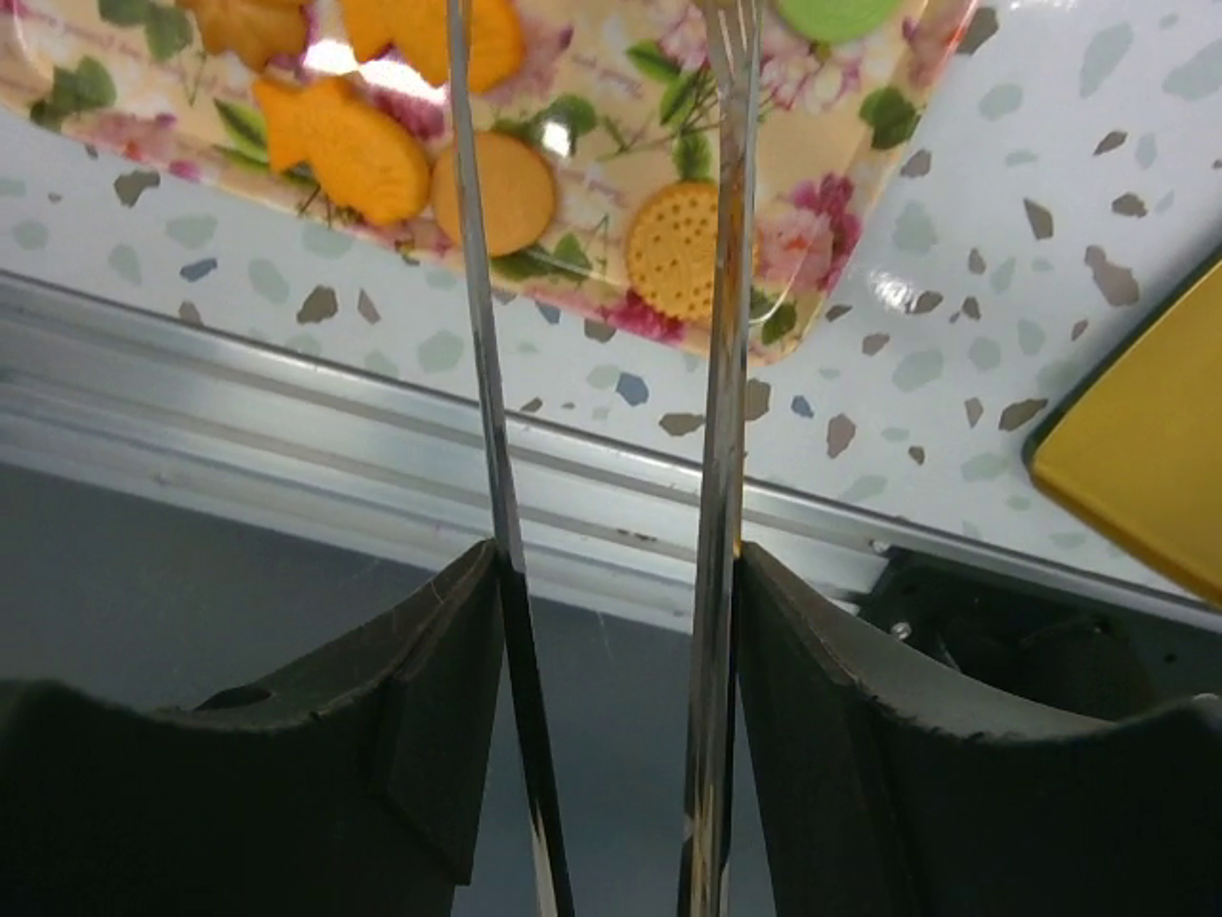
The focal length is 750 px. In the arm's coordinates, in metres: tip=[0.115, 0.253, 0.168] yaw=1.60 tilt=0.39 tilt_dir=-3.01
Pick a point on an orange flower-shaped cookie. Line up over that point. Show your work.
Orange flower-shaped cookie: pixel (260, 29)
Where the gripper would land: (640, 335)
Error right in the image ~ -0.120 m
Error up in the image ~ 0.099 m
Image right, in the arm's axes = (cos(yaw), sin(yaw)) = (cos(1.60), sin(1.60)) = (-0.029, 1.000)
Image up, in the arm's axes = (-sin(yaw), cos(yaw)) = (-1.000, -0.029)
Move = error right * image right + error up * image up = -0.120 * (-0.029, 1.000) + 0.099 * (-1.000, -0.029) = (-0.096, -0.123) m
New position = tip + move = (0.115, 0.253) + (-0.096, -0.123) = (0.019, 0.130) m
Length of the move = sqrt((-0.096)**2 + (-0.123)**2) = 0.156 m
Already lined up (within 0.02 m)? 0.156 >= 0.02, so no
